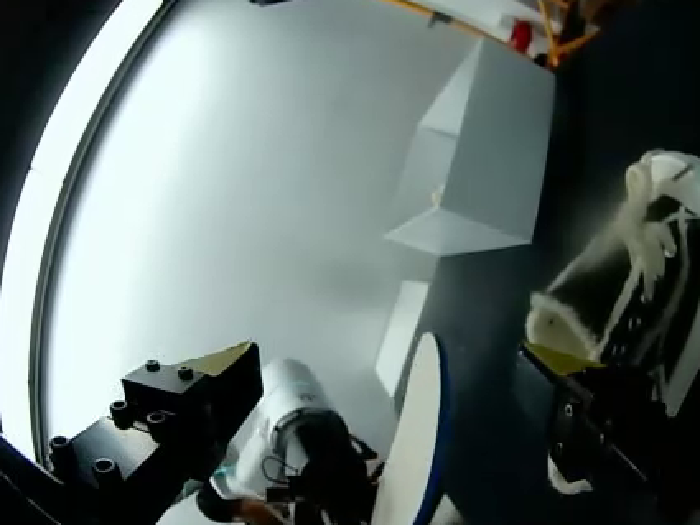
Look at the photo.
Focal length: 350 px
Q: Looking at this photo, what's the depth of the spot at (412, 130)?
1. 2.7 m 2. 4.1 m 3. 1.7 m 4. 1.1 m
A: 3. 1.7 m
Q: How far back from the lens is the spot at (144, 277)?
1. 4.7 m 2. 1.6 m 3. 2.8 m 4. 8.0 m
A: 2. 1.6 m
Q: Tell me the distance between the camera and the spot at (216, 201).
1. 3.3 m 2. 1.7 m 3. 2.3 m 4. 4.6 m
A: 2. 1.7 m
